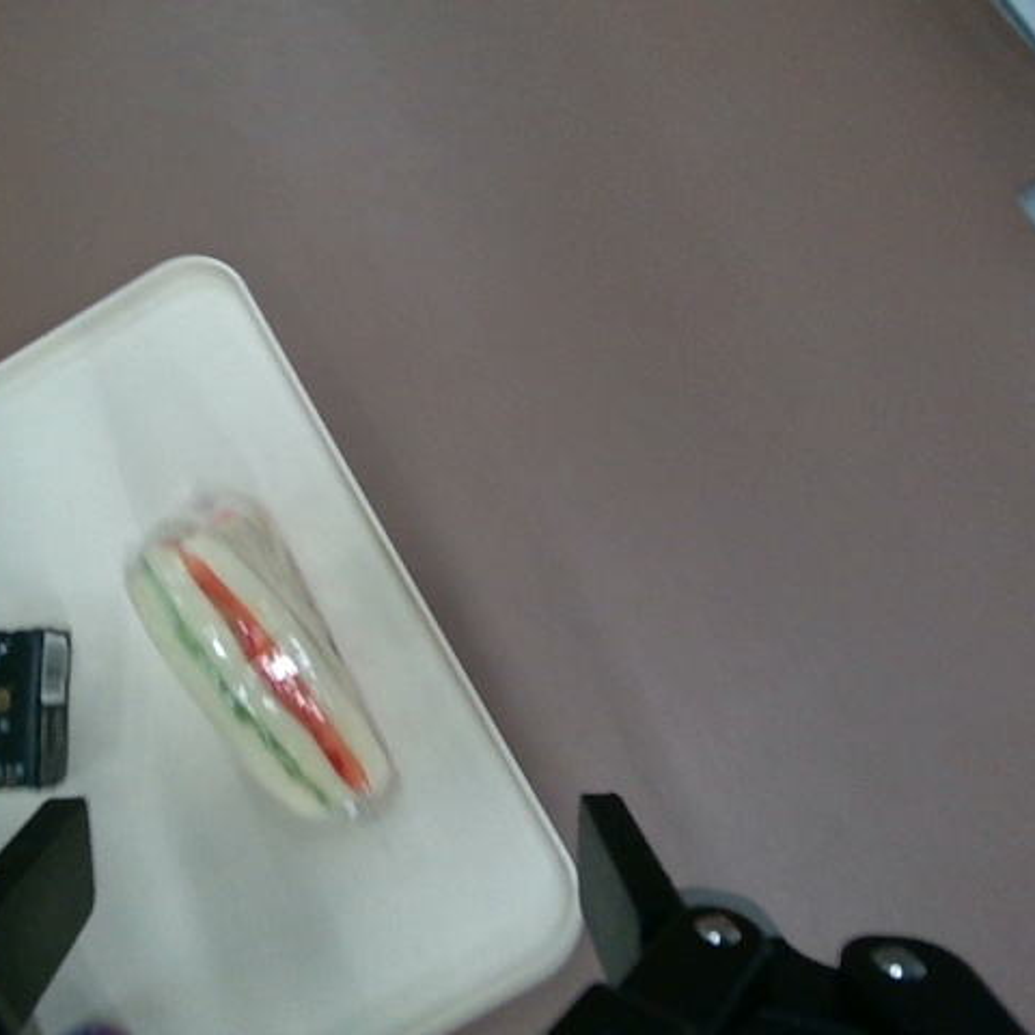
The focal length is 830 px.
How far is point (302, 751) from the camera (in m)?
0.33
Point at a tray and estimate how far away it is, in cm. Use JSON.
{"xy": [1, 507], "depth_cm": 43.4}
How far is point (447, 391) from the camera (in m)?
0.41
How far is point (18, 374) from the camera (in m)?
0.45
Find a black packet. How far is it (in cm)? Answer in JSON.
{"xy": [5, 699], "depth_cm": 37.9}
